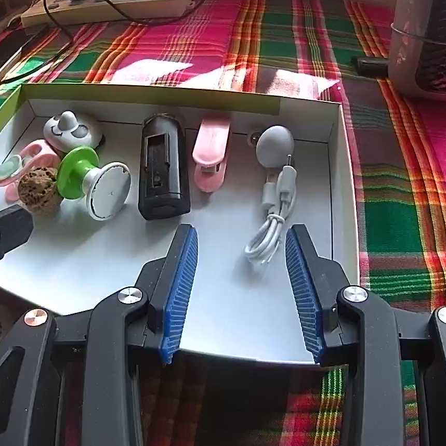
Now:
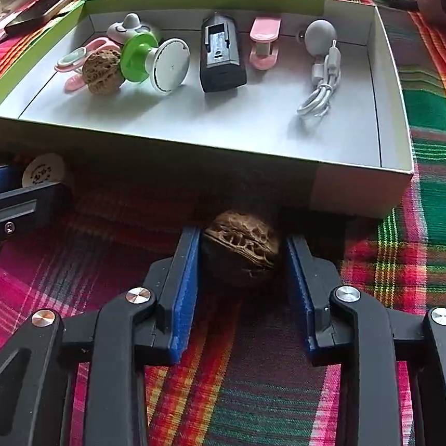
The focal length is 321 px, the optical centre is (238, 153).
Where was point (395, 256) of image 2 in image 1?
[337, 404]
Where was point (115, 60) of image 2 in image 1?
[49, 183]
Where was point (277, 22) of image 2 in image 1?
[226, 131]
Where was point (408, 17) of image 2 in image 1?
[376, 88]
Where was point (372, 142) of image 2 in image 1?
hidden
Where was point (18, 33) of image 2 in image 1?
out of view
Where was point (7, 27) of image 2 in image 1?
out of view
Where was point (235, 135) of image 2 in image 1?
hidden
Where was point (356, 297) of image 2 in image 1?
on the gripper
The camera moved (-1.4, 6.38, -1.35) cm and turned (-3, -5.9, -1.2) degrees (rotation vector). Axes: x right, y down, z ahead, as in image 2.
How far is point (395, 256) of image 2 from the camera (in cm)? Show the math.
Same point in image 1: (337, 404)
Lens distortion: too large to triangulate
Depth by eye ≈ 11.9 cm
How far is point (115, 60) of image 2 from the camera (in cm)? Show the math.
Same point in image 1: (49, 183)
Lens distortion: too large to triangulate
Depth by eye ≈ 18.2 cm
